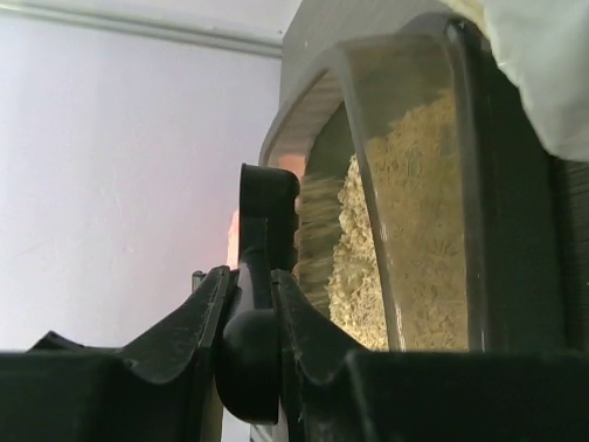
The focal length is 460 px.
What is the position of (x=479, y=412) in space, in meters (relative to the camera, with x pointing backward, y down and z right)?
(-0.033, 0.013, 0.013)

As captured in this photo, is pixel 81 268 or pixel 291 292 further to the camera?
pixel 81 268

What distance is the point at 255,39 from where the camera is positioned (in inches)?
36.23

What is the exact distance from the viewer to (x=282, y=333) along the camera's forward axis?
0.303 feet

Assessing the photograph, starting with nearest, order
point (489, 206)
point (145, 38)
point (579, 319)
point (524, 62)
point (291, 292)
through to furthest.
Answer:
point (291, 292), point (524, 62), point (489, 206), point (579, 319), point (145, 38)

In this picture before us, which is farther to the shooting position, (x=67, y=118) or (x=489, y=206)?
(x=67, y=118)

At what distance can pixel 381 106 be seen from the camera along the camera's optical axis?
0.734ft

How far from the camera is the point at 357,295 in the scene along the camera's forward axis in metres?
0.398

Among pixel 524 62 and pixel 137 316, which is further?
pixel 137 316

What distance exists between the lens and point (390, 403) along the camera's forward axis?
3.3 centimetres

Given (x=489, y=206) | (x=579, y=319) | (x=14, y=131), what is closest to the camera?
(x=489, y=206)

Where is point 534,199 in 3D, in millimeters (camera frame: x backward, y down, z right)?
(-229, -10, 115)

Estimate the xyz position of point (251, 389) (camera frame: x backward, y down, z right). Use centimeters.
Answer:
(-8.9, 3.3, -0.8)

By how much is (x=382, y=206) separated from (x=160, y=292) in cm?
69.4

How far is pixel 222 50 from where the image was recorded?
0.921m

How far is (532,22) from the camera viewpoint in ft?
0.514

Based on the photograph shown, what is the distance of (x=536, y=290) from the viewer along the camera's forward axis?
217mm

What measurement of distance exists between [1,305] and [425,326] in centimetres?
78.7

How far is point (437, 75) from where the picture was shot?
22.9cm

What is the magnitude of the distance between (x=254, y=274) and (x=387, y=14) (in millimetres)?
394

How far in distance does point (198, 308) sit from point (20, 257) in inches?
31.64

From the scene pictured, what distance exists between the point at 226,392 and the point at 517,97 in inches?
8.43

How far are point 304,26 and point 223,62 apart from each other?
23.0cm
